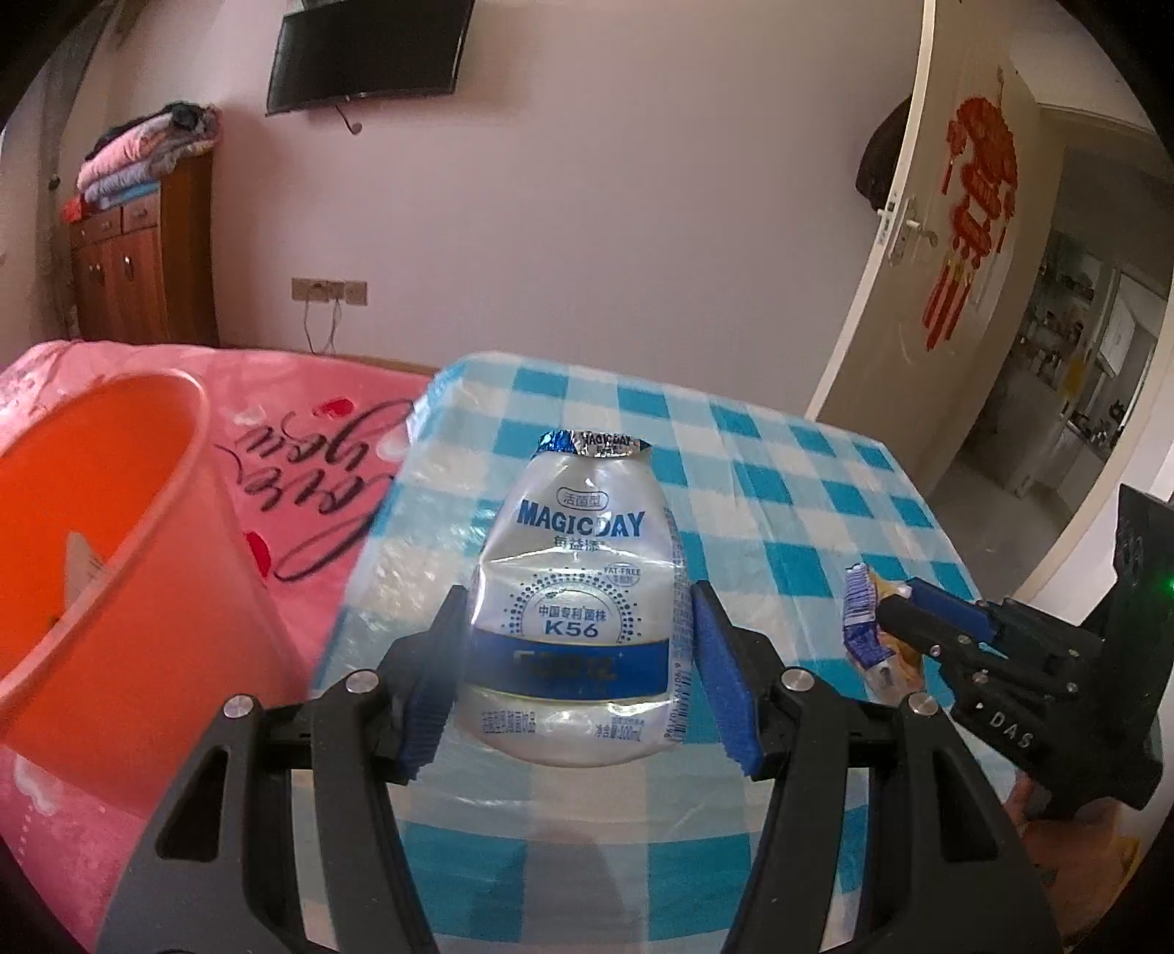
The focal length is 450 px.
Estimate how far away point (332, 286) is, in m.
1.363
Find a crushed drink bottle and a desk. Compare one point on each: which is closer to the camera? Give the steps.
Crushed drink bottle: at (579, 609), depth: about 9.9 cm
Desk: at (793, 478), depth: about 43.2 cm
Depths: 9.9 < 43.2
Answer: crushed drink bottle
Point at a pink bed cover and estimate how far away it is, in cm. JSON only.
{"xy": [308, 434], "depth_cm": 49.3}
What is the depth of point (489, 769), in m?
0.179
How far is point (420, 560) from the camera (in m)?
0.268
